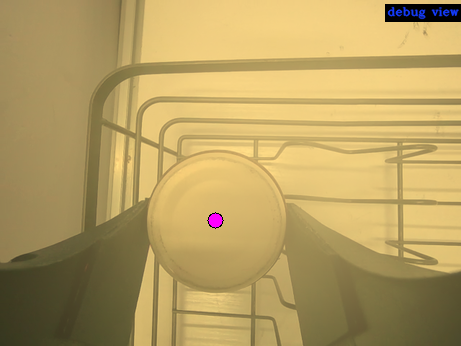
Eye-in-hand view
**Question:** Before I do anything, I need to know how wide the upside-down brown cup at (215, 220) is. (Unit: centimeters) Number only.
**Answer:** 5.9

